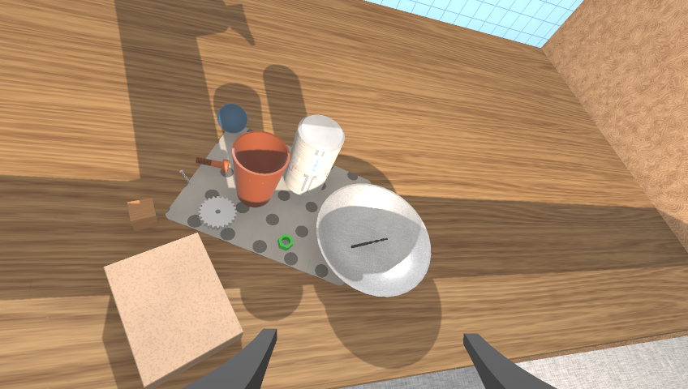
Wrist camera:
in-plane offset from the gripper axis to the block at (143, 214) (meters): 0.268 left, 0.007 up
in-plane offset from the gripper axis to the can (meters): 0.061 left, 0.080 up
in-plane offset from the gripper axis to point (187, 369) (meters): 0.189 left, 0.151 down
horizontal and vertical end effector correction for the cup (meters): 0.145 left, 0.071 up
